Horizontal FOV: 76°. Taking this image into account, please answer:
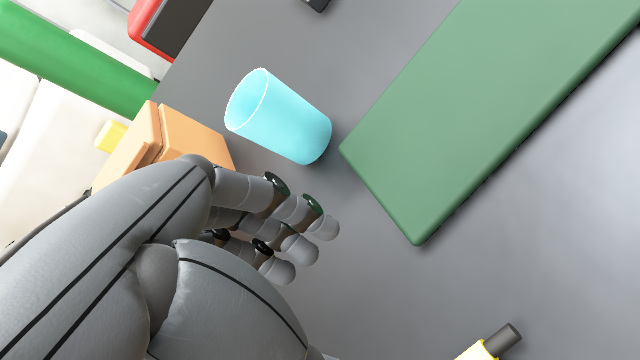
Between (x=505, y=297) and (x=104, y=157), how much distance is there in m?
2.93

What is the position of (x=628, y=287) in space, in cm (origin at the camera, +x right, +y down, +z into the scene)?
(15.1, 5.2, 19.9)

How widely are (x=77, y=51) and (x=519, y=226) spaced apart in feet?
7.43

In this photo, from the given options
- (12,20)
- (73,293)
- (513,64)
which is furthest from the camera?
(12,20)

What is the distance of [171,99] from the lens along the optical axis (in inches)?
34.26

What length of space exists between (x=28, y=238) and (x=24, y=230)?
3395 mm

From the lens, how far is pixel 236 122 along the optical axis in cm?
40.6

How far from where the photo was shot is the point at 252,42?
0.67 metres

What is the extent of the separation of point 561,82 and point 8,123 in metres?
3.18

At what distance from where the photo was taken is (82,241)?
7.0cm

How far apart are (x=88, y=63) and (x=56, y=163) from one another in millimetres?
955

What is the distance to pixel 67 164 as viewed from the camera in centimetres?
265.6

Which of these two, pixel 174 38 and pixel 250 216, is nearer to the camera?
pixel 250 216

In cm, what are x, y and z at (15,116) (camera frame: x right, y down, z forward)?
(-200.0, -41.7, 267.6)

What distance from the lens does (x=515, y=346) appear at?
0.734ft

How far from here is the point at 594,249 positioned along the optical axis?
21.5cm

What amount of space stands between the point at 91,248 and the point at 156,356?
0.076ft

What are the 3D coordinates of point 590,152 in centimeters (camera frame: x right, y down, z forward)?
(15.6, -1.6, 23.5)

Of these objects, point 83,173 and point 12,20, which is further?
point 83,173

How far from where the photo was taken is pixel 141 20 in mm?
2035

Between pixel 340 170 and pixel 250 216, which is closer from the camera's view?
pixel 250 216

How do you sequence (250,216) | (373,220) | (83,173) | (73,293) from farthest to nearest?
1. (83,173)
2. (373,220)
3. (250,216)
4. (73,293)

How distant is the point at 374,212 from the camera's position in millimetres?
335
